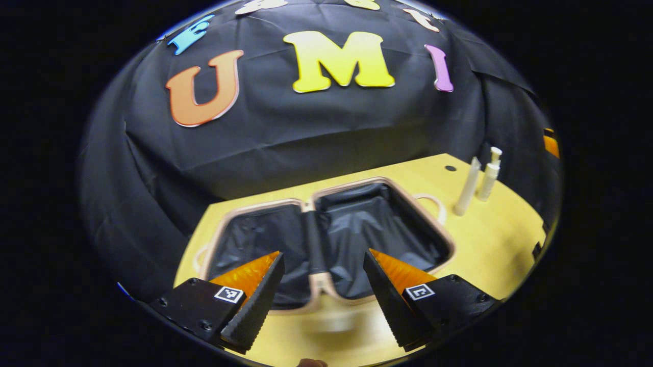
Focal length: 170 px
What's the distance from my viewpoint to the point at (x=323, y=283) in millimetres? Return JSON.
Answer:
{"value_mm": 194}
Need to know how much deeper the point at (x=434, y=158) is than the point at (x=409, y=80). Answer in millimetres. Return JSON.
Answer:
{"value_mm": 187}
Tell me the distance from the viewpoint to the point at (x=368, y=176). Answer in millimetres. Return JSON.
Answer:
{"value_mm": 543}
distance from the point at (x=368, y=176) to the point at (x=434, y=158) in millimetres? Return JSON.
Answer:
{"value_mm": 354}
